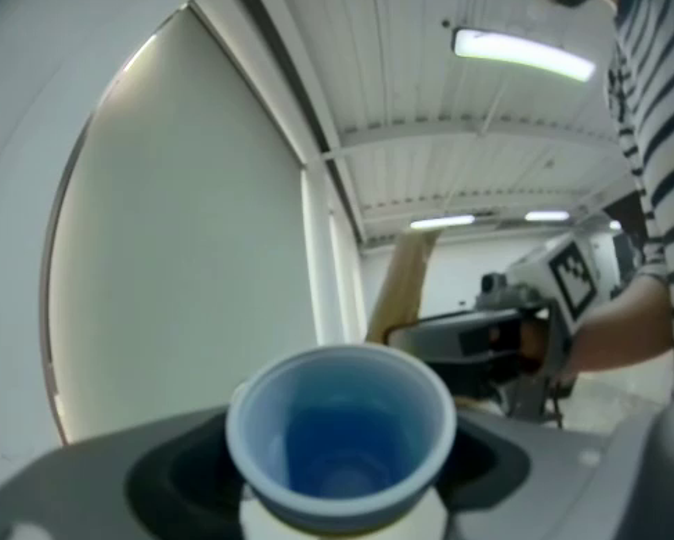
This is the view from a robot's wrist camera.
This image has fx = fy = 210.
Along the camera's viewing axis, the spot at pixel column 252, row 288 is 83.4 centimetres out.
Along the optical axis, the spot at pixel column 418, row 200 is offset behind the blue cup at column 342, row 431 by 313.9 centimetres.
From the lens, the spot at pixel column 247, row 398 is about 7.5 centimetres away.
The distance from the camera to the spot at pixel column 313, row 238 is 169.8 centimetres.
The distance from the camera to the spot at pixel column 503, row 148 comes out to 201.6 centimetres.
